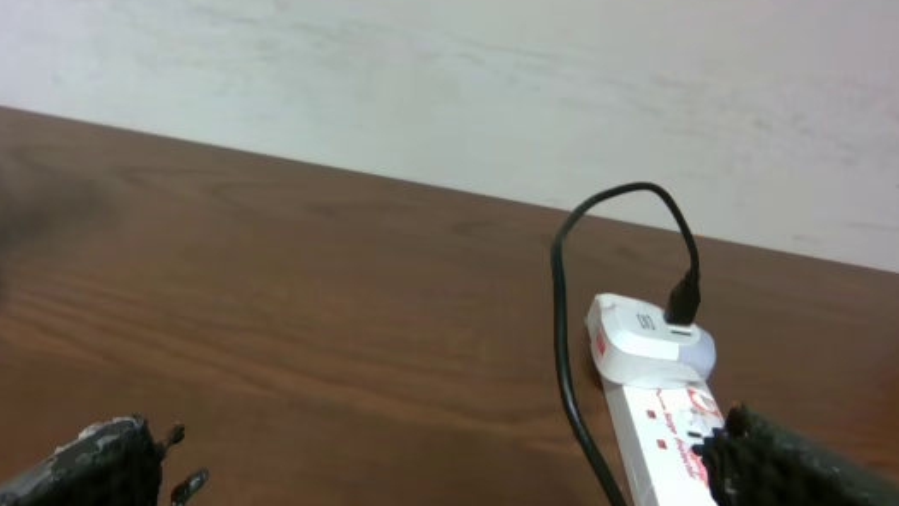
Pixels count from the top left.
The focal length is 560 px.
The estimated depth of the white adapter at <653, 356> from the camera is 34.4 cm.
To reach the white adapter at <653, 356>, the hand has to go right.
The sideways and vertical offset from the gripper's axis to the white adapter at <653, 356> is 14.0 cm right and 12.3 cm down.
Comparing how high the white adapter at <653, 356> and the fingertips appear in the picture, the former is higher.
